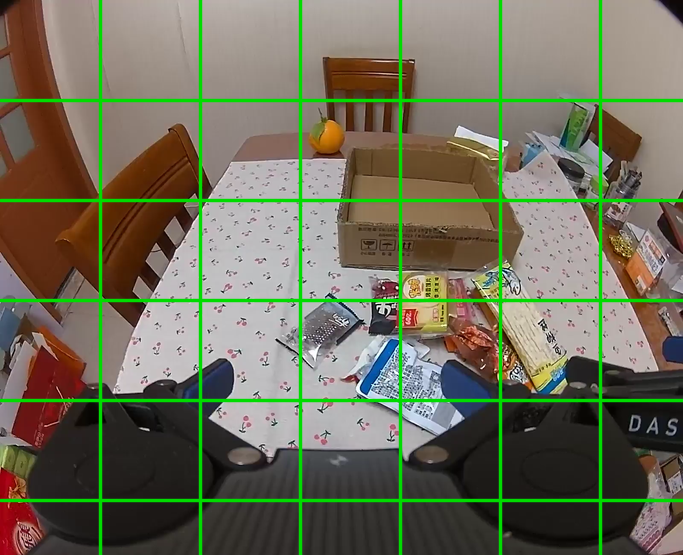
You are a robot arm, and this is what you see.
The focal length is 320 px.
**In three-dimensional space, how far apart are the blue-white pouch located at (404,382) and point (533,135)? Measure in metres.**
1.426 meters

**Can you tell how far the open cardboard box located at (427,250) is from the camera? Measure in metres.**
0.403 meters

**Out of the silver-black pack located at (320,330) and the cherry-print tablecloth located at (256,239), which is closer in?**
the silver-black pack

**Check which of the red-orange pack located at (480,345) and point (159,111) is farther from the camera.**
point (159,111)

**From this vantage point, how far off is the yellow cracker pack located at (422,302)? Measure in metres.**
0.343 meters

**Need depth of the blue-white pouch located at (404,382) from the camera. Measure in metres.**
0.302 meters

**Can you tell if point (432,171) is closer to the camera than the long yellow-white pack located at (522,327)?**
no

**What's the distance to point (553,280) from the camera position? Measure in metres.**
0.414 meters

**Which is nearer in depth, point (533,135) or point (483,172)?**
point (483,172)

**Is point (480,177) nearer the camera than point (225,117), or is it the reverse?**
point (480,177)

